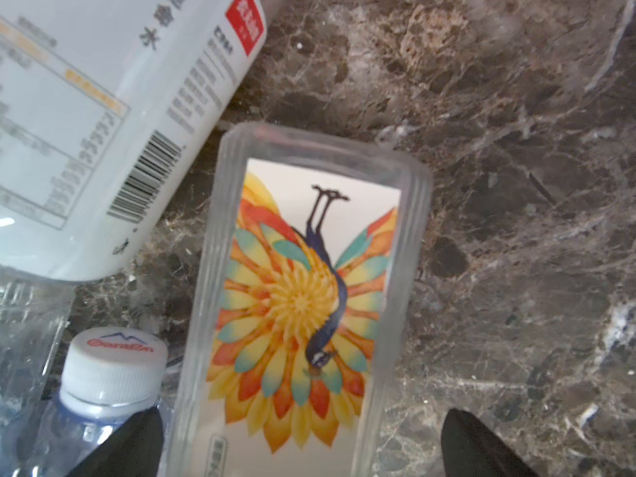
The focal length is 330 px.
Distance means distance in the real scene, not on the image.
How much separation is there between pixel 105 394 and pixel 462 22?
191mm

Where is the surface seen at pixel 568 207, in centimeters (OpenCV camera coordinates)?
(10.8, -1.3, 14.9)

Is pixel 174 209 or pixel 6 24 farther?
pixel 174 209

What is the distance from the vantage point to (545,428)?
0.149 metres

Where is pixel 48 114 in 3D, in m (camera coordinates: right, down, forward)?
(-0.065, -0.028, 0.076)

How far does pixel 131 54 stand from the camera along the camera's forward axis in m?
0.080

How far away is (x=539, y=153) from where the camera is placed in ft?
0.485

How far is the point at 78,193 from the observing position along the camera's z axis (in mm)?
82

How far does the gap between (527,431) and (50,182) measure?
19.7 cm

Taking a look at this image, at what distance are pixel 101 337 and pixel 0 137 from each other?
6.7cm

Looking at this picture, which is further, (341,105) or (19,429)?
(341,105)

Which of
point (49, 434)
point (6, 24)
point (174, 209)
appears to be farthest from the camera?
point (174, 209)

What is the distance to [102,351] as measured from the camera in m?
0.104

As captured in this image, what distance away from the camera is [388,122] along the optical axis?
145 mm

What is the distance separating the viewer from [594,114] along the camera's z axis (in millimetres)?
148

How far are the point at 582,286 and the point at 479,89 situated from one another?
0.301 feet

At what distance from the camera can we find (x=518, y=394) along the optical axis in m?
0.149

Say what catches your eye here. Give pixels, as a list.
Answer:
- peacock bottle (306, 293)
